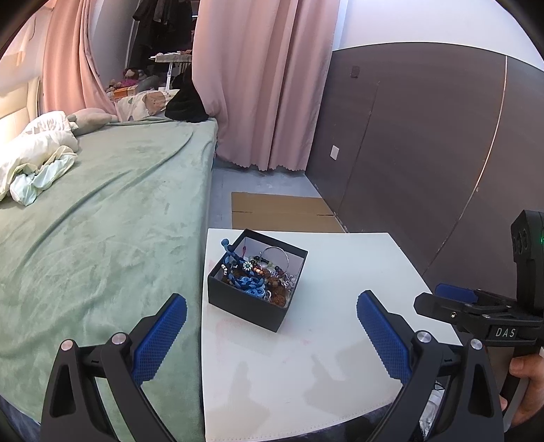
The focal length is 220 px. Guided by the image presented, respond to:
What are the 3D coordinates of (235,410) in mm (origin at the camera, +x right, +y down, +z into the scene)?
(-40, 208, 165)

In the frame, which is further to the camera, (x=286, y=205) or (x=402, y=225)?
(x=286, y=205)

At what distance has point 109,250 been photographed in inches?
12.33

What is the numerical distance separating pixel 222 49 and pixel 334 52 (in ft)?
2.910

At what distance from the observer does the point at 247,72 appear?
1.318 m

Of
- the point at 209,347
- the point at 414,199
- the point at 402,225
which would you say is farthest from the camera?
the point at 402,225

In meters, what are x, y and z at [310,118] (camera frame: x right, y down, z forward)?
(0.313, -0.841, 1.598)

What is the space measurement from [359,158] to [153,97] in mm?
1610

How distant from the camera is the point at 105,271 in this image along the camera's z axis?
0.899ft

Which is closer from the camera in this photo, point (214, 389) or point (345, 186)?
point (214, 389)

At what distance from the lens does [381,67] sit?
2.848 feet

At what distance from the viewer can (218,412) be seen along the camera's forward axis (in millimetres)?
160

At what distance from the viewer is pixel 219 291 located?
0.845 feet

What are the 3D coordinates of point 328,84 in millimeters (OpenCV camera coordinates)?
(458, -1127, 1475)

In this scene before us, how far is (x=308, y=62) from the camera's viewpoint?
51.41 inches

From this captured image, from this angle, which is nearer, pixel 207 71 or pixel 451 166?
pixel 451 166

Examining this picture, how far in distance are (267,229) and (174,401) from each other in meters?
1.066

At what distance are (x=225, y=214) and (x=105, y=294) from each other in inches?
40.94

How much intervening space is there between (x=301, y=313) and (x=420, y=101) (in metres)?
0.995

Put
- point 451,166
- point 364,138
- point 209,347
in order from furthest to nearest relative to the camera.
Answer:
point 364,138
point 451,166
point 209,347

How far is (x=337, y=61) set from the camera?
1291 millimetres

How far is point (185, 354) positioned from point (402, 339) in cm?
24.9

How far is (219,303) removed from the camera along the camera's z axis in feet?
0.892
